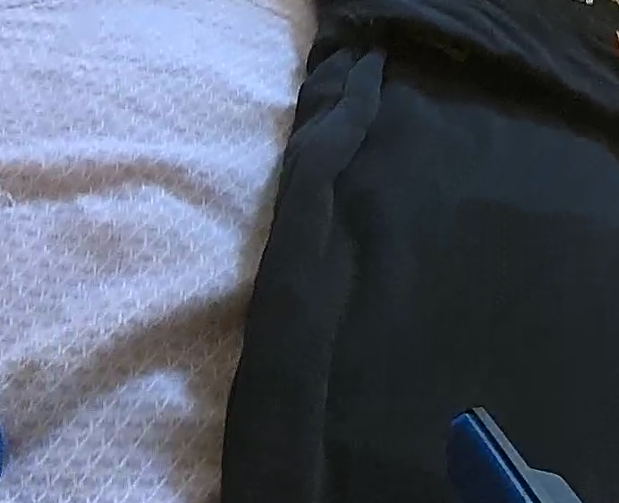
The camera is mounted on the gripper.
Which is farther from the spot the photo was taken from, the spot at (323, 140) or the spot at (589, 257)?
The spot at (589, 257).
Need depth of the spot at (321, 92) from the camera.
7.3 inches.
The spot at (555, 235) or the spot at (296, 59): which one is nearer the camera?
The spot at (555, 235).
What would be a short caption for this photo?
Dark fabric on a pale textured cover
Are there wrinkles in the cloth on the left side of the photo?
Yes, it is wrinkled
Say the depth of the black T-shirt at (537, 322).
6.3 inches.
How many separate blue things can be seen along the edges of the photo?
Two
